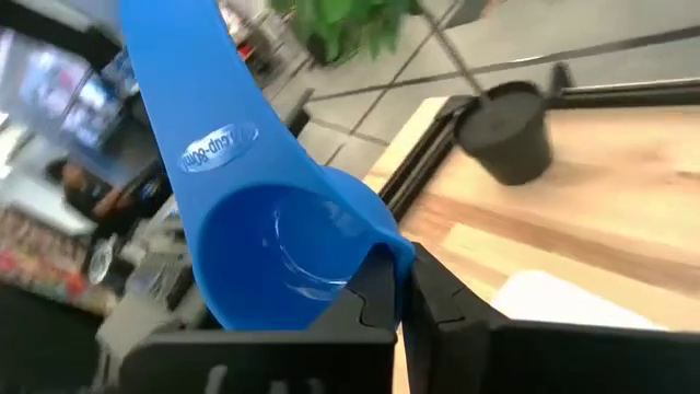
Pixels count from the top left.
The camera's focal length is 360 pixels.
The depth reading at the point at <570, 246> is 39.2 centimetres.
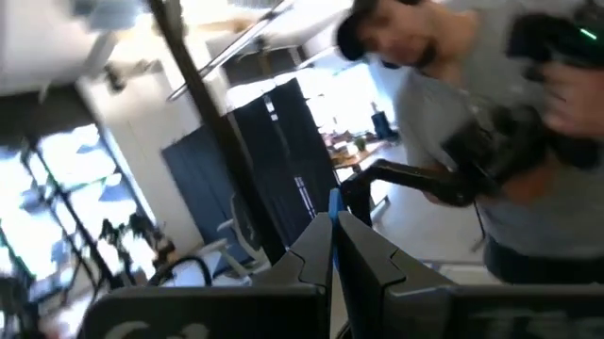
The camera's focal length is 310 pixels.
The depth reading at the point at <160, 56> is 347.8 centimetres.
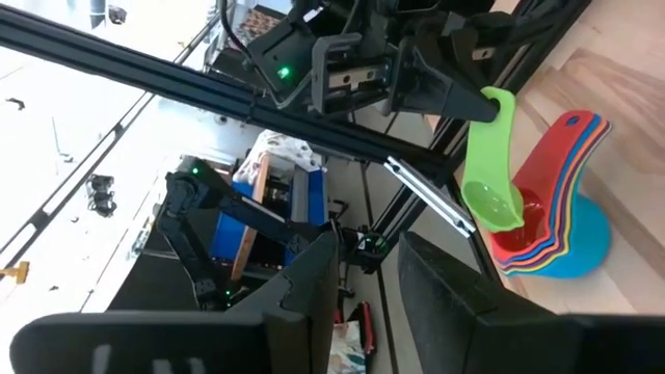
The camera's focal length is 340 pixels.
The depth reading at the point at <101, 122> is 371.7 centimetres.
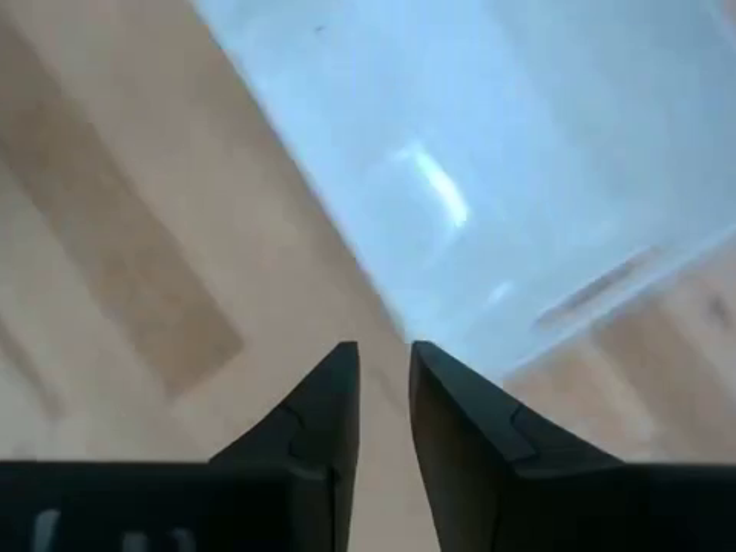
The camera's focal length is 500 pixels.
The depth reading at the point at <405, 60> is 23.7 centimetres.
